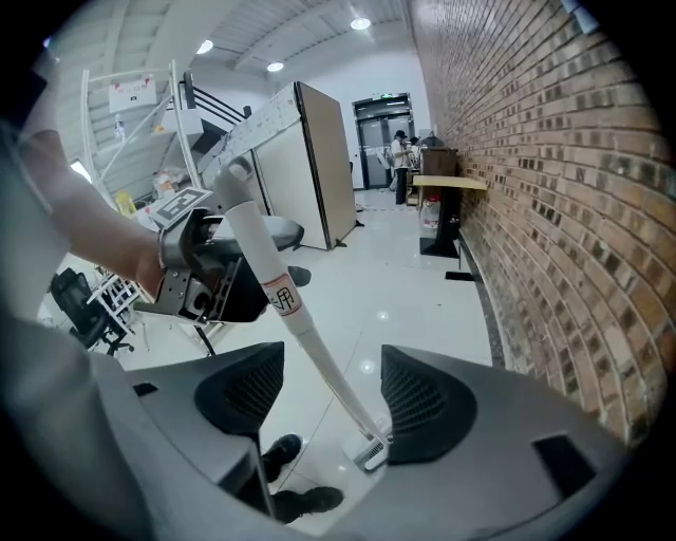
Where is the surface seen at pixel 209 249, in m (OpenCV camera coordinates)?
(-0.119, -0.019, 0.131)

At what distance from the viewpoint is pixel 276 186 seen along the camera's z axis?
5.638 ft

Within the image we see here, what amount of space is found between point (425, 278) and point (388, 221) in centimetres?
143.6

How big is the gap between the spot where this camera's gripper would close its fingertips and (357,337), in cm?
86.7

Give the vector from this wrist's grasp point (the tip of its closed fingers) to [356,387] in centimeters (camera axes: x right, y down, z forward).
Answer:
(11.8, 51.4, 55.2)

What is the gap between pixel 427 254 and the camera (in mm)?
1453

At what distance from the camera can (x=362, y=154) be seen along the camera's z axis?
464.2 cm

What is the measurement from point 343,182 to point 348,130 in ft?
13.66

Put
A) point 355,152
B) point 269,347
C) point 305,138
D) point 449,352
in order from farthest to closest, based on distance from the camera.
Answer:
1. point 355,152
2. point 305,138
3. point 449,352
4. point 269,347

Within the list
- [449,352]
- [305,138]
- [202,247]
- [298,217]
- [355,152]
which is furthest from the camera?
[355,152]

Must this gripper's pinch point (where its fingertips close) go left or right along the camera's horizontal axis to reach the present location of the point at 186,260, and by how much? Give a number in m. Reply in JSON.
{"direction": "left", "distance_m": 0.125}

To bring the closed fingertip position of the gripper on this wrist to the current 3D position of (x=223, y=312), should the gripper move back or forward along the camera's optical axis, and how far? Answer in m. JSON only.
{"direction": "forward", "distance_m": 0.046}

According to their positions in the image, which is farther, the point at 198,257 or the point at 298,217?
the point at 298,217

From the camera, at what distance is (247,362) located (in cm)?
6.1

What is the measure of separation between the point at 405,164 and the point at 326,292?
3022mm

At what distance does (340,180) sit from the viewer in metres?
1.76

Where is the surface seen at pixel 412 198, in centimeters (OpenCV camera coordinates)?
(163.3, -146.7, 293.4)

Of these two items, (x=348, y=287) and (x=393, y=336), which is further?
(x=348, y=287)

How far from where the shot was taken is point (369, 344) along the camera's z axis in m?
0.83

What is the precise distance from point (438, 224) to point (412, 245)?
1.189 feet

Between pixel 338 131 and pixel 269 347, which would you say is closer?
pixel 269 347

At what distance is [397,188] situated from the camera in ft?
9.85

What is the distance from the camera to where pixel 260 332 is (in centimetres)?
101.8

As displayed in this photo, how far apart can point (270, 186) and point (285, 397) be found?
207.4cm

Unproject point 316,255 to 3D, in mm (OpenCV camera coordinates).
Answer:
(-193, -159, 1799)

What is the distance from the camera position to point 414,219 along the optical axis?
7.524ft

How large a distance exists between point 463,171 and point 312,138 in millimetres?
1656
